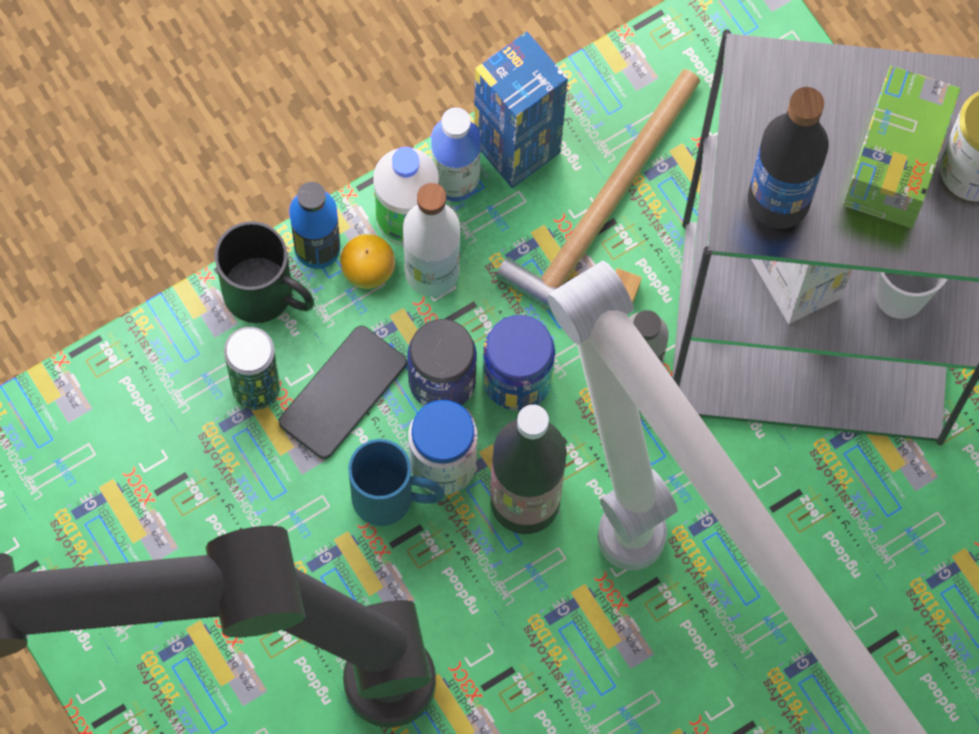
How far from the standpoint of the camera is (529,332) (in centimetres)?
324.9

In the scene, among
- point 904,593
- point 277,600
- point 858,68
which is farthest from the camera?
point 904,593

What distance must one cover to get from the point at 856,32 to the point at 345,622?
1.791 meters

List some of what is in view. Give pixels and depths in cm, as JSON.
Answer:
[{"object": "bottle", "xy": [528, 472], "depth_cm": 310.3}, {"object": "jar", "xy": [518, 362], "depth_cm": 323.8}]

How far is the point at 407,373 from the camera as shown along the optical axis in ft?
11.000

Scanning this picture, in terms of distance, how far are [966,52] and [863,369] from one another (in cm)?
115.1

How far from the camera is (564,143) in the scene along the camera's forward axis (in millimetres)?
3439

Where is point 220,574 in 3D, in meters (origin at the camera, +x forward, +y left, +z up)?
(2.695, 0.237, -0.183)

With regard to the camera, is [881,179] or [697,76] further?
[697,76]

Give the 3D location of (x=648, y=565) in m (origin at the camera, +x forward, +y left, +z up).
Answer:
(3.283, -0.171, -0.213)

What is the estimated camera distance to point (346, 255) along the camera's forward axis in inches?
131.63

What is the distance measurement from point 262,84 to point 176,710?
1.345 metres

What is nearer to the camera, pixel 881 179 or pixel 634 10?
pixel 881 179

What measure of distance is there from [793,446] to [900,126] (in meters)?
0.607

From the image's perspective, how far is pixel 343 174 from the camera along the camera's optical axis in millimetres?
4301

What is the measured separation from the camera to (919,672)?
10.690 ft

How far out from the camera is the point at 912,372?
10.987 ft

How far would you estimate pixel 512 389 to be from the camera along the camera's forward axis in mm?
3263
